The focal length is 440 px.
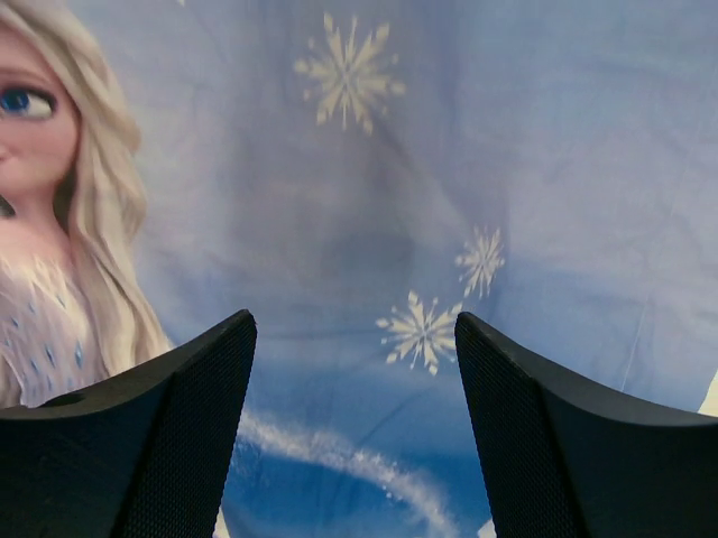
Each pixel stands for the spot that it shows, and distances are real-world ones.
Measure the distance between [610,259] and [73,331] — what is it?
0.27 metres

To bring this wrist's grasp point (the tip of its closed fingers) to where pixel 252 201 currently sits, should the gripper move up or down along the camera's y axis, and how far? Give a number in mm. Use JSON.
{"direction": "up", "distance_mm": 48}

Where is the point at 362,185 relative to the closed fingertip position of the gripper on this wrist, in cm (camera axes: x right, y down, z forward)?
(0.4, -5.4, 4.1)

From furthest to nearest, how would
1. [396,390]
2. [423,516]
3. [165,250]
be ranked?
[423,516], [396,390], [165,250]

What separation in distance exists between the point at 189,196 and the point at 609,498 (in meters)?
0.19

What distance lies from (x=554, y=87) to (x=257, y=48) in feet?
0.41

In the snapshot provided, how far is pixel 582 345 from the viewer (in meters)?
0.22

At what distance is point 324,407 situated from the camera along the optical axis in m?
0.23

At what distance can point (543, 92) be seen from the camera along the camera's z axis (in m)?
0.18

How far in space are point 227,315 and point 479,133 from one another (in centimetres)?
14.2

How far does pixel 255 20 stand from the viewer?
174 millimetres

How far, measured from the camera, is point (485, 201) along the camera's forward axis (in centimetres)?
19.6

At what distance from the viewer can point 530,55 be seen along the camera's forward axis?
18.0 cm

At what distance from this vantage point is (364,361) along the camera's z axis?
21.8 centimetres

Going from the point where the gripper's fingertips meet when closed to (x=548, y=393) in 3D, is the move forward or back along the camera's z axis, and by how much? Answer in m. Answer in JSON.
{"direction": "back", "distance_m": 0.068}

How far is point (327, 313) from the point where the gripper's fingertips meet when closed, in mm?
61

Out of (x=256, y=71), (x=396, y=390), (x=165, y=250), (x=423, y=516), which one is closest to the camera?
(x=256, y=71)

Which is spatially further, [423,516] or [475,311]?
[423,516]

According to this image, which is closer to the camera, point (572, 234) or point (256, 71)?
point (256, 71)

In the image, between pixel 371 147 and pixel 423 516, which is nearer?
pixel 371 147

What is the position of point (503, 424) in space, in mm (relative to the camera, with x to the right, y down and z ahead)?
(33, 36, 102)

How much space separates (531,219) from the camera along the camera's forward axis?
20.1 cm

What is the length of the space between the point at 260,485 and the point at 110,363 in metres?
0.10

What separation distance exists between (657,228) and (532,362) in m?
0.15

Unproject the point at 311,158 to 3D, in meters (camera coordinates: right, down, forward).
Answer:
(-0.021, -0.047, 0.188)

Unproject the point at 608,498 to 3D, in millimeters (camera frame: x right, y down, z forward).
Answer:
(35, 32, 61)

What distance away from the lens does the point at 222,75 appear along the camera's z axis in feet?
0.59
